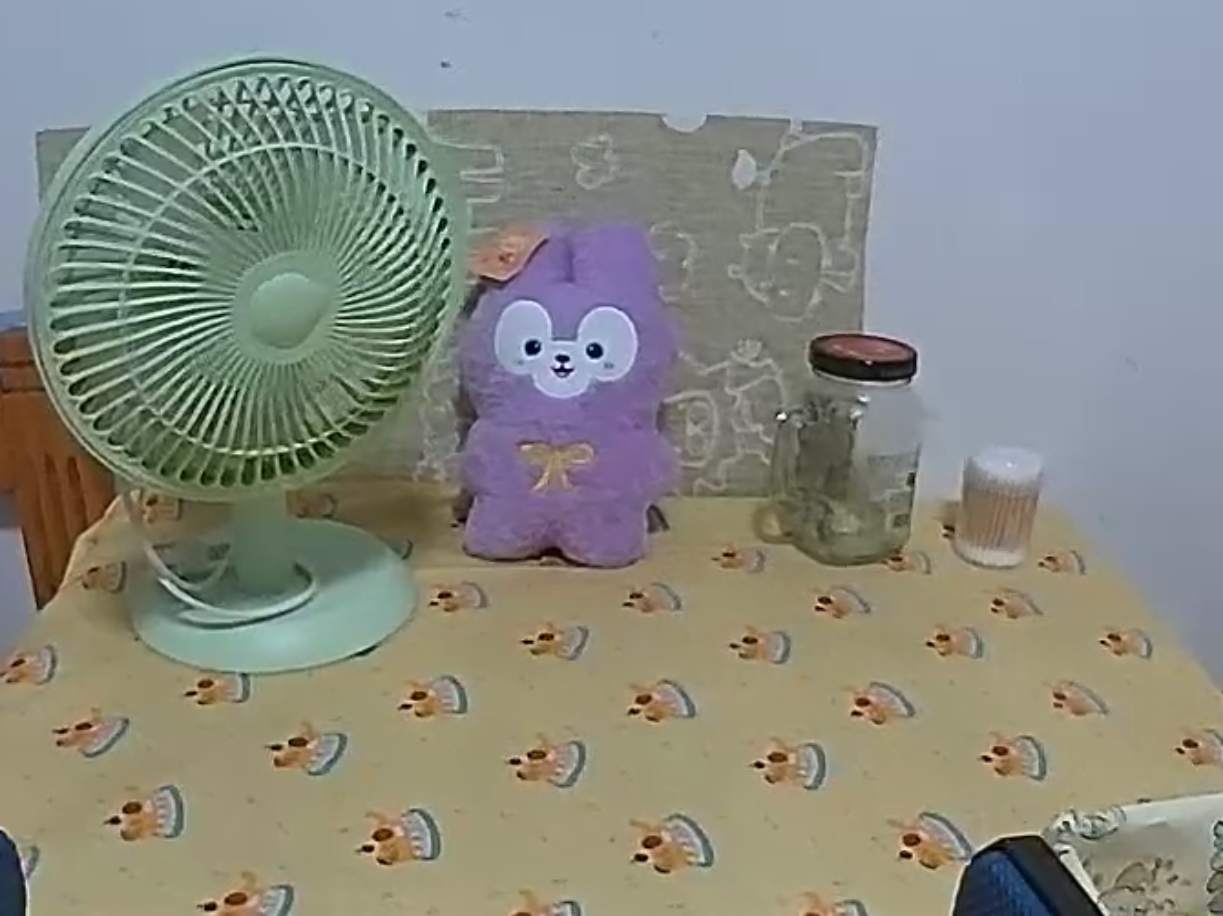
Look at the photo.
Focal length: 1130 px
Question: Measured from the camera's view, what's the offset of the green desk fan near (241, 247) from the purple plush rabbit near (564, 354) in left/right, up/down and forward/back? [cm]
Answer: left by 15.9 cm, then up by 2.1 cm, then back by 21.6 cm

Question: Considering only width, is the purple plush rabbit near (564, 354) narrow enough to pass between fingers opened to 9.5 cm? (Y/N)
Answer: N

